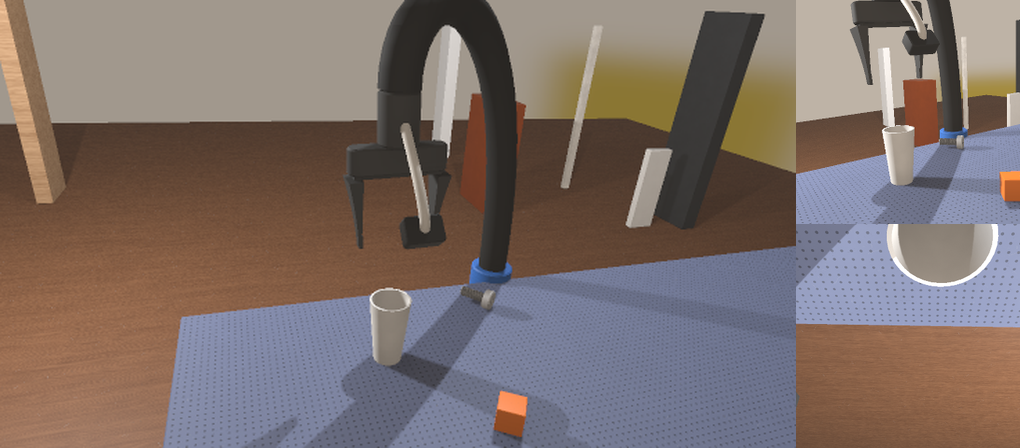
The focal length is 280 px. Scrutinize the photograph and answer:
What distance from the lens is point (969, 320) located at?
37.2 cm

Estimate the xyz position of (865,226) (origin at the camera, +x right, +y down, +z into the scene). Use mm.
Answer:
(-42, -109, 287)

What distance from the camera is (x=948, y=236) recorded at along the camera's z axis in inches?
8.76

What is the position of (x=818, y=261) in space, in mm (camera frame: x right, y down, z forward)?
(-99, -83, 323)

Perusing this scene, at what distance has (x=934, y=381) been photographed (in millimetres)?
1645

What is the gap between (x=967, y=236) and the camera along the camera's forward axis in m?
0.208

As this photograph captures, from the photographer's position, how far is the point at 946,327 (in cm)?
130.2

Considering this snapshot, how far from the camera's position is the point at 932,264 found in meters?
0.204

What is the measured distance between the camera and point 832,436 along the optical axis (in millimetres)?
2337

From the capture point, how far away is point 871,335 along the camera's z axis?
1.385 m

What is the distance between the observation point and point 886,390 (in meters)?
1.757

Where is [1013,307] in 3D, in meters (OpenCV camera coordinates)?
(0.134, -0.036, 0.350)
